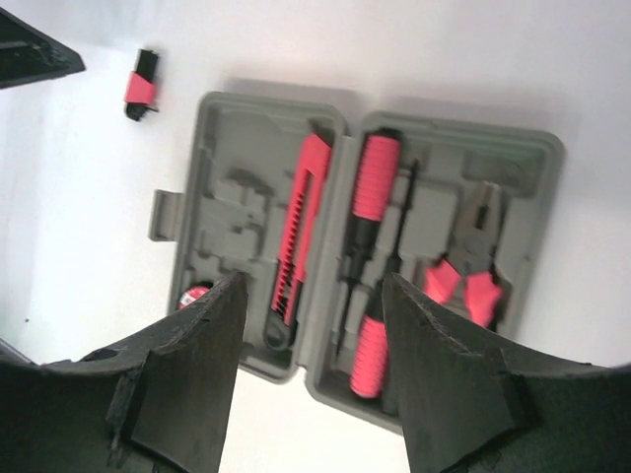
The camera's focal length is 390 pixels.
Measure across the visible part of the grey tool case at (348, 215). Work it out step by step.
Actual size ≈ 18.4 cm
Endpoints: (306, 374), (376, 112)
Size in the image = √((376 − 306)² + (374 − 112)²) = 271 px
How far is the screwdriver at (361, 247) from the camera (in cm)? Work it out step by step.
Actual size ≈ 15.2 cm
Endpoints: (341, 348), (386, 130)
Size in the image = √((386 − 341)² + (348 − 130)²) = 223 px
Distance = focal length × actual size ÷ size in the image = 390 × 15.2 ÷ 223 = 26.6 cm
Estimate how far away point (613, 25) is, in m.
0.22
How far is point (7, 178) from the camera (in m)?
0.43
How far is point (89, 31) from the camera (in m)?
0.37
